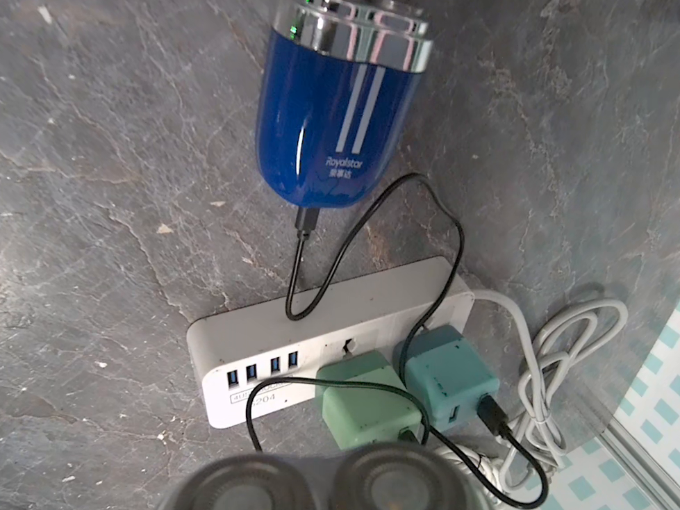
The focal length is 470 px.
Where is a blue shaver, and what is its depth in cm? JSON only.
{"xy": [348, 47], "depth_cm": 14.3}
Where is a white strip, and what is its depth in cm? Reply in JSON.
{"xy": [371, 99], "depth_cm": 15.6}
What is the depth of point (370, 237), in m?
0.246
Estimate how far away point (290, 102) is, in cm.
15.3
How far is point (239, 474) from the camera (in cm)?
6.7
